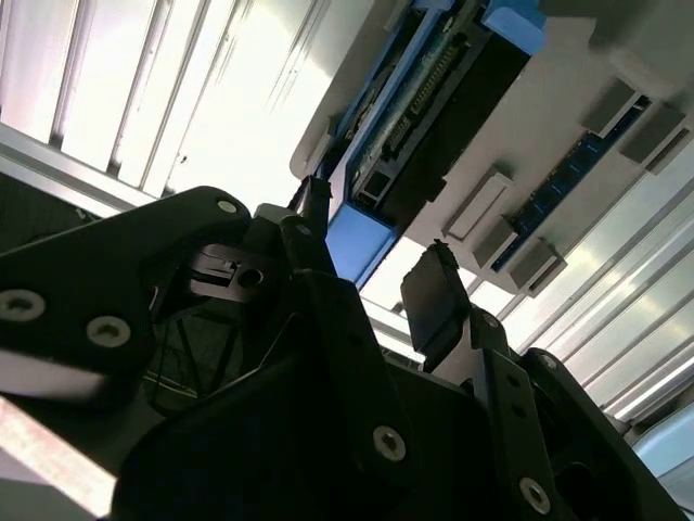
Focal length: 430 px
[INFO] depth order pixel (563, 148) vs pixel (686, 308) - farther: Pixel (686, 308).
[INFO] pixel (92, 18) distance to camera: 0.252 m.
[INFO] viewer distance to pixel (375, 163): 0.135 m.
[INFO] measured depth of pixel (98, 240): 0.076 m.
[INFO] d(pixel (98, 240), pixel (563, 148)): 0.285 m.
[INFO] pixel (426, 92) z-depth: 0.126 m.
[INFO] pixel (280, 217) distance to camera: 0.119 m.
